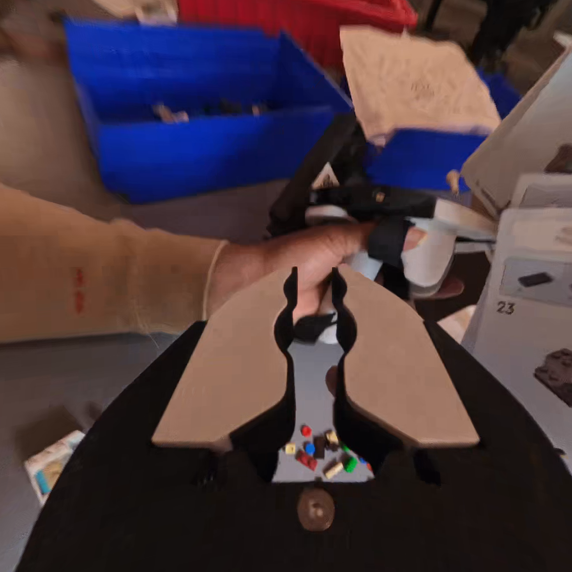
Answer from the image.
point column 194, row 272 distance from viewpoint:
22.1 cm
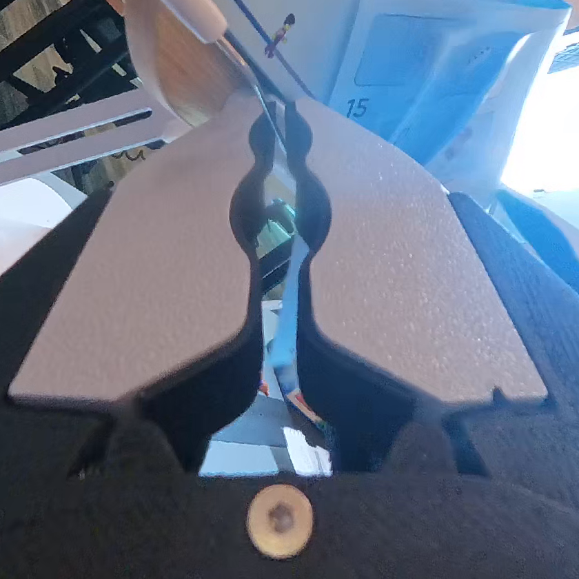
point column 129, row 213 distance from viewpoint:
9.0 cm
